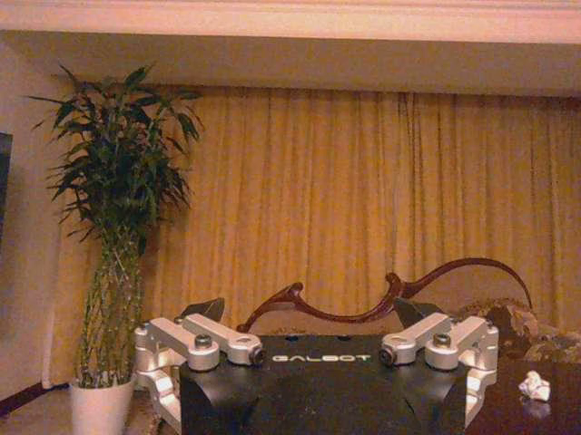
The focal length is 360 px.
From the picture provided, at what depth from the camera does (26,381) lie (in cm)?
241.0

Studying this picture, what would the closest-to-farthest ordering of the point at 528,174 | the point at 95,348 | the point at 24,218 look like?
the point at 95,348
the point at 24,218
the point at 528,174

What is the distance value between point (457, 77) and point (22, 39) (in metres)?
2.742

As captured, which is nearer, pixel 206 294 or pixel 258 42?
pixel 258 42

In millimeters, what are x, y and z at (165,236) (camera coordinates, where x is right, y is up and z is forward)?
(-941, -106, 2661)

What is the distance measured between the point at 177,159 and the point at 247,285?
43.55 inches

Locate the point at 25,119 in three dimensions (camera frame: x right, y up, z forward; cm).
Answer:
(-172.8, 66.9, 229.9)

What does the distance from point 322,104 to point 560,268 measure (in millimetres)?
2150

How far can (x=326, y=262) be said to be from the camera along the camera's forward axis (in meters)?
2.644

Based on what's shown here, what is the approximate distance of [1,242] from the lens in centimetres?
207.3

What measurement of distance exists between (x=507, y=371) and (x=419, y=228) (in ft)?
6.275

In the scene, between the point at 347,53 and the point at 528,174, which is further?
the point at 528,174

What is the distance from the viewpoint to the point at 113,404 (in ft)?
6.077

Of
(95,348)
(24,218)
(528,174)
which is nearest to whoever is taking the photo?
(95,348)

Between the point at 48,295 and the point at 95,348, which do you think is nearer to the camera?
the point at 95,348

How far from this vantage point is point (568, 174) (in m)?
2.679

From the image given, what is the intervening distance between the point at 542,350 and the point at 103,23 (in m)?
2.795

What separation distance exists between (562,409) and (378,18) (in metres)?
1.978

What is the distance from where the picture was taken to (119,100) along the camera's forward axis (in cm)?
196.9

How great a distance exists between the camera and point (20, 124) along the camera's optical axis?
2.254m

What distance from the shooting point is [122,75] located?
2552 mm

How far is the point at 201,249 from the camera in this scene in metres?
2.663

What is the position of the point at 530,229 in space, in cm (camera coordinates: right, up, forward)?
(178.1, -5.9, 264.0)
